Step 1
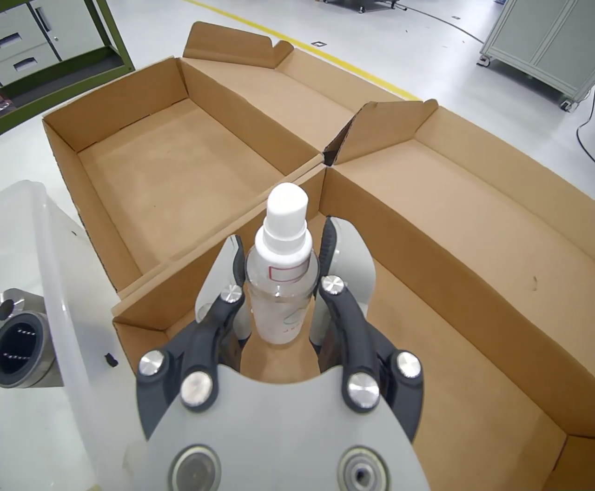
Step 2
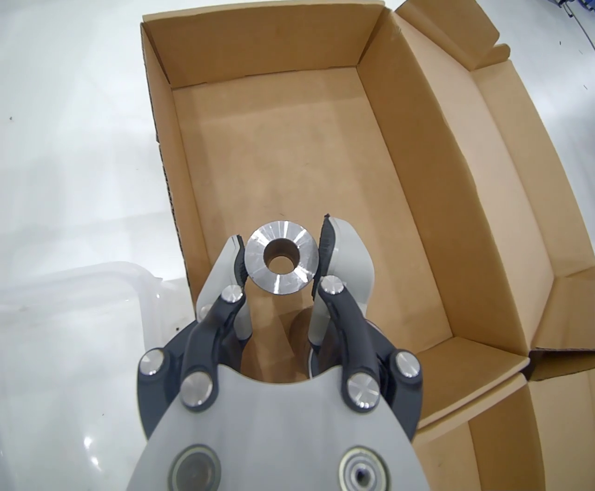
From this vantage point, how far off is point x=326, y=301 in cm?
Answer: 8.5
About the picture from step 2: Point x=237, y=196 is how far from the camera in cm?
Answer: 20.2
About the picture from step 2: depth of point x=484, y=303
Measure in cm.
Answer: 17.0
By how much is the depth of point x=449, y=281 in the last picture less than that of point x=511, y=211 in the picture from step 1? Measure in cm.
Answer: 4.6
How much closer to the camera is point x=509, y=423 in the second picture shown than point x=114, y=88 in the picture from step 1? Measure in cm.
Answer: 15.4
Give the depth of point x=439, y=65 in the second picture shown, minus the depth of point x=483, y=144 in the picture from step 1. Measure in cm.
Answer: -8.1
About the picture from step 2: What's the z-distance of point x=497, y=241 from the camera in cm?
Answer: 15.7
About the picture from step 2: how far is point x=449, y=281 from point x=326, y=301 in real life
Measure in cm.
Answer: 17.6
